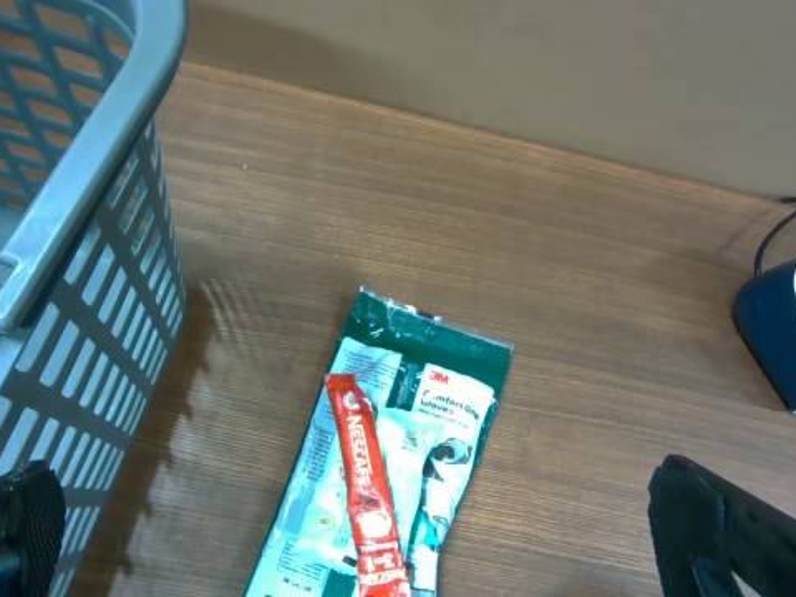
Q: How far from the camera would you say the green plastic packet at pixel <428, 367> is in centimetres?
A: In this image, the depth of the green plastic packet at pixel <428, 367> is roughly 43.4 cm.
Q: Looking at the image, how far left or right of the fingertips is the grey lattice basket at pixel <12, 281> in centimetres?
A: The TCP must translate sideways to align with the grey lattice basket at pixel <12, 281>, by 10.0 cm left.
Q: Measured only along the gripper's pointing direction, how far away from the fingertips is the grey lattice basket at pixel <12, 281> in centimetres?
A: Measured along the approach axis, the fingertips are short of the grey lattice basket at pixel <12, 281> by 6.6 cm.
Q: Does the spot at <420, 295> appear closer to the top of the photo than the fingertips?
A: Yes.
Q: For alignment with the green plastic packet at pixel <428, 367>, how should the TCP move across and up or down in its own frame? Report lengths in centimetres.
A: To center the green plastic packet at pixel <428, 367> on the tool axis, the gripper moves 4.6 cm right and 16.7 cm down.
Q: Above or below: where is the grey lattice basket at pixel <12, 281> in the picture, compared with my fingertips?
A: The grey lattice basket at pixel <12, 281> appears above the fingertips in the picture.
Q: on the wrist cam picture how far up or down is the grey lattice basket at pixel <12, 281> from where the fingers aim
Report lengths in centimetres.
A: In the tool frame, the up-or-down offset from the tool line to the grey lattice basket at pixel <12, 281> is 1.1 cm up.
